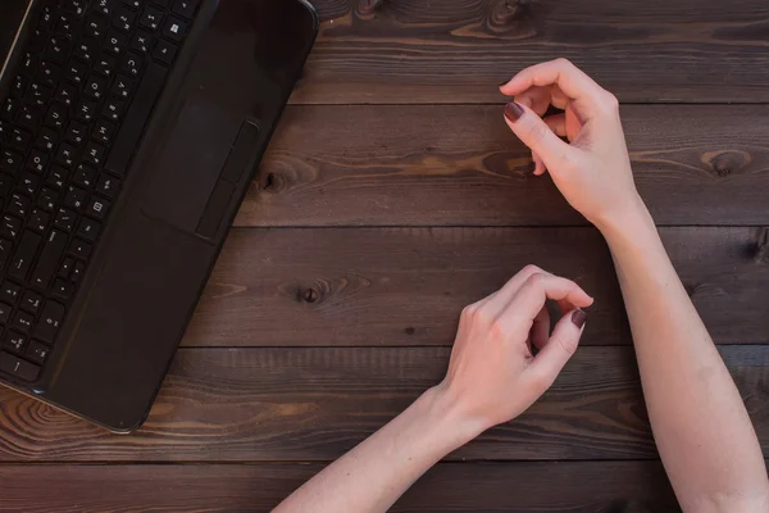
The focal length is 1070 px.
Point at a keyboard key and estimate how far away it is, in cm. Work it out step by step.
Position in the image: (136, 119)
Edge pixels: (113, 172), (159, 64)
Size in pixels = √((159 − 113)² + (172 − 64)²) = 117 px
Actual size ≈ 9.4 cm
Distance from the camera = focal length × actual size ÷ size in pixels = 1070 × 9.4 ÷ 117 = 86.0 cm
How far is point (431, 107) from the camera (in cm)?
92.6
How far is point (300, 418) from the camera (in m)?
0.931
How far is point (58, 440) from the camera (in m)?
0.925
